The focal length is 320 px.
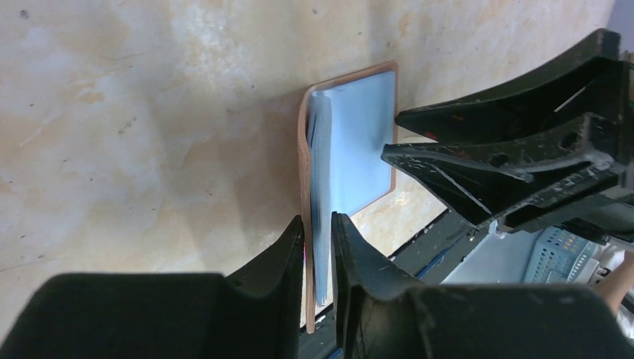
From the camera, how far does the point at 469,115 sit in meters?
0.20

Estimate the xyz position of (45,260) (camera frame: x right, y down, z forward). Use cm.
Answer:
(-11.2, 3.3, 12.9)

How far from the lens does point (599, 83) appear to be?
153mm

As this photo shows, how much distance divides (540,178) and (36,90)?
8.52 inches

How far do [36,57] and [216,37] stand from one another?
0.06 m

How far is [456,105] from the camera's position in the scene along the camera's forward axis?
0.662 ft

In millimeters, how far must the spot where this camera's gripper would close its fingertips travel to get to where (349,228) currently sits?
21

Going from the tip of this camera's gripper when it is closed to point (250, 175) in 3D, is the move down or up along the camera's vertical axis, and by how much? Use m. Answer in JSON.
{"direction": "up", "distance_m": 0.022}

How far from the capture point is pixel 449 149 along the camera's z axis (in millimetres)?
190

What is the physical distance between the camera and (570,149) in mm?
135

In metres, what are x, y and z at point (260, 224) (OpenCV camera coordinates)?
(-0.037, 0.027, 0.196)

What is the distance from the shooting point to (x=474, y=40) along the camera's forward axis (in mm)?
275

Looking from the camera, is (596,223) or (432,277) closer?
(596,223)

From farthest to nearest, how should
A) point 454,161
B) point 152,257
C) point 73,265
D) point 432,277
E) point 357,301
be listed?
point 432,277
point 454,161
point 152,257
point 73,265
point 357,301

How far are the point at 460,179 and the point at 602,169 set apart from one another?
77 mm

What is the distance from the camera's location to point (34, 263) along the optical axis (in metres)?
0.13

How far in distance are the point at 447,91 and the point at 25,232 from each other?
28.8 centimetres

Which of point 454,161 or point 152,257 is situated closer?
point 152,257

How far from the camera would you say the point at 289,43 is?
0.16 metres

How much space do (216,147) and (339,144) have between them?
0.08m

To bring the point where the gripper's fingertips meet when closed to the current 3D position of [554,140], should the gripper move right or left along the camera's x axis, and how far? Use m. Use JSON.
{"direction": "right", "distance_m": 0.104}

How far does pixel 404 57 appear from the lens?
0.738ft

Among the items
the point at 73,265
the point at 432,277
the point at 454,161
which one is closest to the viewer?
the point at 73,265

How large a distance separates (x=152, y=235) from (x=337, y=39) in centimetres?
14.2

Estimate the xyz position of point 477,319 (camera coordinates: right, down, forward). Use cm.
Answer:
(1.5, 1.4, 3.2)

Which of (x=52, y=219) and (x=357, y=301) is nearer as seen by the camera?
(x=357, y=301)

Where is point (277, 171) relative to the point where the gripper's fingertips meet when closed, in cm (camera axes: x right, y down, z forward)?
(-2.6, -2.4, 4.1)
